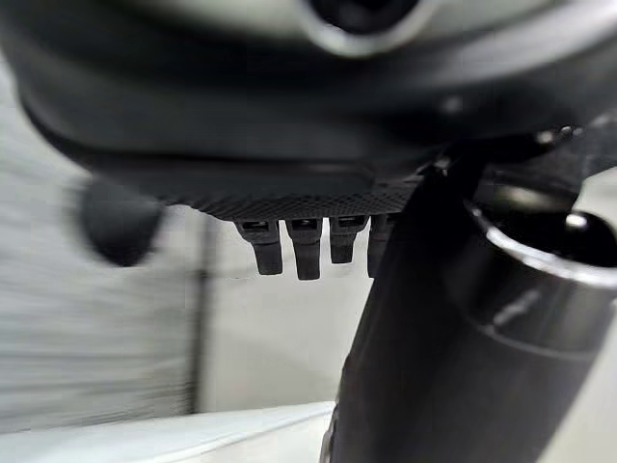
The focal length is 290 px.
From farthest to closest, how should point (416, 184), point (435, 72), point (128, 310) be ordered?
point (128, 310)
point (416, 184)
point (435, 72)

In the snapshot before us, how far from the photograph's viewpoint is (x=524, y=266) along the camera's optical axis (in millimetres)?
63

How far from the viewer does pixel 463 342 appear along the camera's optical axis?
0.228 feet

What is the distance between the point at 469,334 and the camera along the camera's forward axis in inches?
2.75

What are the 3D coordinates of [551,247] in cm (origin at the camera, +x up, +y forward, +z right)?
(-0.1, 7.1, 5.6)

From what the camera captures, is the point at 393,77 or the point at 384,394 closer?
the point at 393,77

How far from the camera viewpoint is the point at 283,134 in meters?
0.064

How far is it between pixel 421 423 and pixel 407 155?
2.76 inches

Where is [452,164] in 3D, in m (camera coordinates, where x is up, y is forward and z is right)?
(0.019, 0.072, 0.032)

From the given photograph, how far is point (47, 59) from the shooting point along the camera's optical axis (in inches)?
1.94

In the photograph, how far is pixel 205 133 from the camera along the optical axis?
0.066 m

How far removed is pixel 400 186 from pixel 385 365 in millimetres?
50

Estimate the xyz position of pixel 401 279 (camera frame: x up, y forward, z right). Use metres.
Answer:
(-0.010, 0.082, 0.022)

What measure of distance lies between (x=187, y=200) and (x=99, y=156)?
0.074ft

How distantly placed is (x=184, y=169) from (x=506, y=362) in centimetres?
9.0

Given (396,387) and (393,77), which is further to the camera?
(396,387)

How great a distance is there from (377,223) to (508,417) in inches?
2.91

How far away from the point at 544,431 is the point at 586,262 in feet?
0.133

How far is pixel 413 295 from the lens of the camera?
3.13 inches

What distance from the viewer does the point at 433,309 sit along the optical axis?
0.249 feet

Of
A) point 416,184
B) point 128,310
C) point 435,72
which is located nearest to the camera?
point 435,72

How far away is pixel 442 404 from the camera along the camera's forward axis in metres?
0.074
